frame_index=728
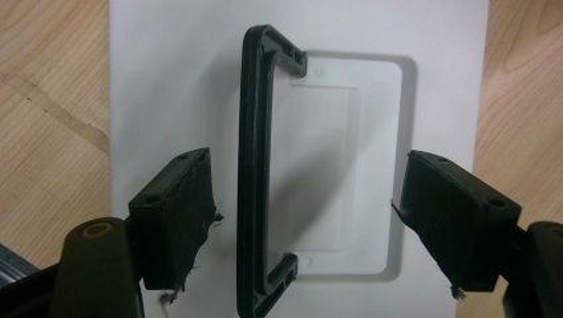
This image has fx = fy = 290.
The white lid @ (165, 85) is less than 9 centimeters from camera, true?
nope
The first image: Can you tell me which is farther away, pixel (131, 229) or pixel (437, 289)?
pixel (437, 289)
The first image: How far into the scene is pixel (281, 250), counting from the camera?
approx. 14.5 centimeters
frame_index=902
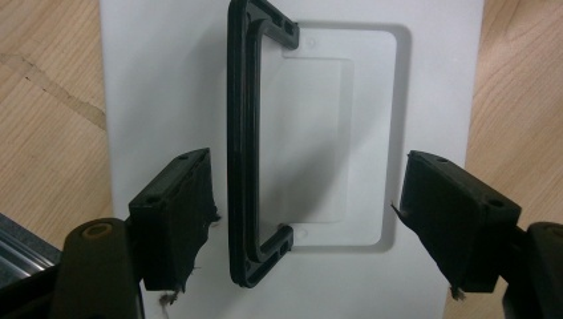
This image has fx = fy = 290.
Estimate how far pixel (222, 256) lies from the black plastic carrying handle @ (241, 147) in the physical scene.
approx. 7.6 centimeters
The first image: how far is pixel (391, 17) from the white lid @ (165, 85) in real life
approx. 11.2 centimeters
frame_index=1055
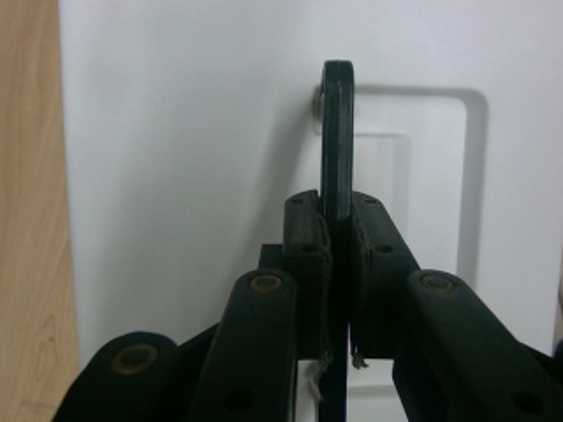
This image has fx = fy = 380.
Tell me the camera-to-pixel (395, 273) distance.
approx. 7.7 centimeters
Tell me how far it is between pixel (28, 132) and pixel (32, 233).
approx. 9.3 centimeters
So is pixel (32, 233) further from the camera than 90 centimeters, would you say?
nope
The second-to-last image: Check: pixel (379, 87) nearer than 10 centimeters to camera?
nope
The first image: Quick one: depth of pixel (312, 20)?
approx. 13.9 centimeters
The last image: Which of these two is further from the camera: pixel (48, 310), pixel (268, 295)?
pixel (48, 310)
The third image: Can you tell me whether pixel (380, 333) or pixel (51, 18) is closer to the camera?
pixel (380, 333)
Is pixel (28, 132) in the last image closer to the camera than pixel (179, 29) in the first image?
nope
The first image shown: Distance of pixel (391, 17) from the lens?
approx. 14.1 centimeters
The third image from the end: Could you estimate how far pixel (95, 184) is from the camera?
approx. 16.2 centimeters
